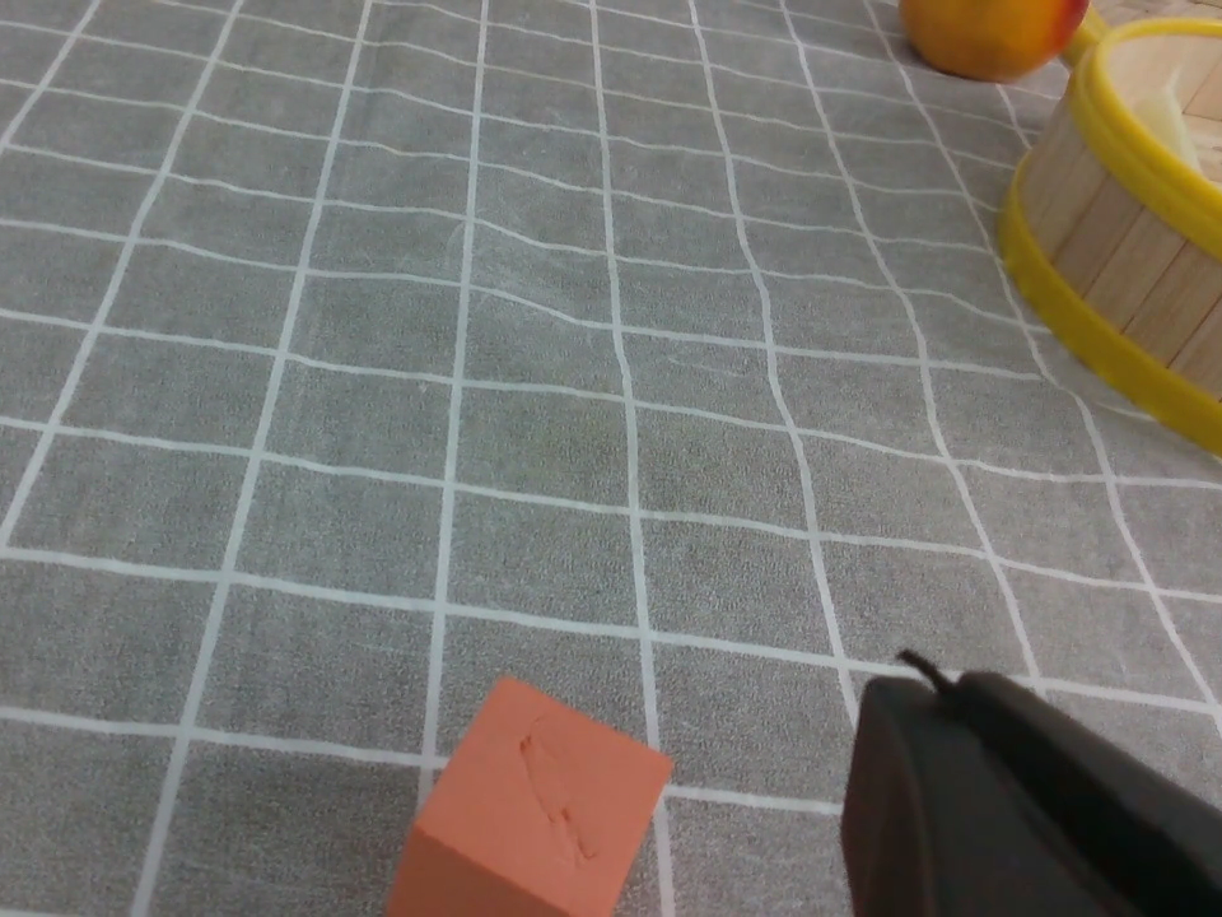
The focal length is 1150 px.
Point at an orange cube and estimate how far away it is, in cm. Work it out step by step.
Position in the image: (539, 817)
Edges: (431, 789), (629, 872)
Size in the image = √((629 − 431)² + (872 − 789)²) = 215 px
Physical size ≈ 3.4 cm
Depth = focal length × physical size / size in the image = 1150 × 3.4 / 215 = 18.2 cm
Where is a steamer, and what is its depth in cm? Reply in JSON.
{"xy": [1162, 293], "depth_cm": 36.0}
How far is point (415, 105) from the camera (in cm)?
42.1
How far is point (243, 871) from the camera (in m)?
0.204
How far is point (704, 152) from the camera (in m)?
0.439
